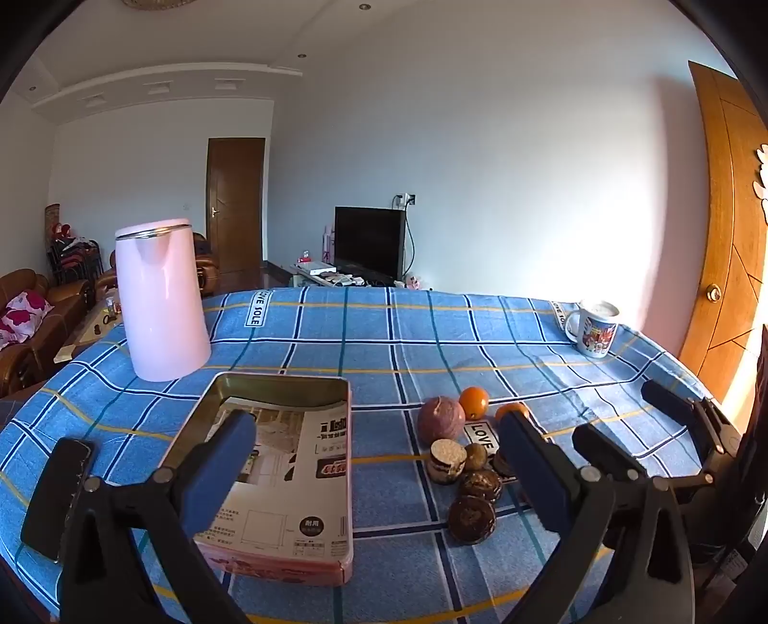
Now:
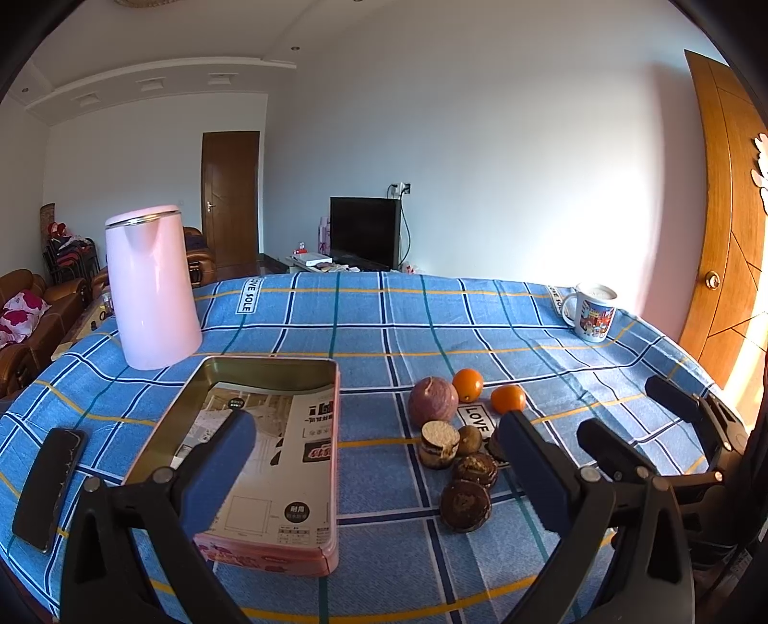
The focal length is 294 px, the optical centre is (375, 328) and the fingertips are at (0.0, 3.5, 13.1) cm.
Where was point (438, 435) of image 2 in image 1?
[446, 453]
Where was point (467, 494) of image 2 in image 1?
[473, 509]
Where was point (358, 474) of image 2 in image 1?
[370, 489]
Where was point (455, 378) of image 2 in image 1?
[462, 395]
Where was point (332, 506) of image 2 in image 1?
[349, 522]
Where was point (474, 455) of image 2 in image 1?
[480, 472]
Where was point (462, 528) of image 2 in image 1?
[468, 541]
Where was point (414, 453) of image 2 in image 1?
[423, 469]
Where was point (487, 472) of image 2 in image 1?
[493, 487]
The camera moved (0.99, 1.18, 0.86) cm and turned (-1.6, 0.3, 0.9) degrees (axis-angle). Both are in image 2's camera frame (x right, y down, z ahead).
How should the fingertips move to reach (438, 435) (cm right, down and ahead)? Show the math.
Match in image 1: (446, 453)
Lens distortion: small
Without the rotation = (446, 453) rotated by (1.6, -0.3, -0.9) degrees = (445, 442)
Shift in x = 445 - 438 = 7 px, too small to triangulate
Estimated depth: about 22.6 cm
Right of the camera: about 5.2 cm
Down from the camera: about 8.8 cm
From the fingertips = (right, down, depth) - fingertips = (5.2, 8.8, 22.6) - (0.0, 3.5, 13.1) = (5.2, 5.3, 9.5) cm
Is that point where the fingertips would close? no
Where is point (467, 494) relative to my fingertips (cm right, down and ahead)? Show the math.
Match in image 1: (473, 509)
Lens distortion: too large to triangulate
Estimated depth: about 17.5 cm
Right of the camera: about 6.4 cm
Down from the camera: about 11.6 cm
From the fingertips = (right, down, depth) - fingertips = (6.4, 11.6, 17.5) - (0.0, 3.5, 13.1) = (6.4, 8.1, 4.4) cm
Is that point where the fingertips would close? no
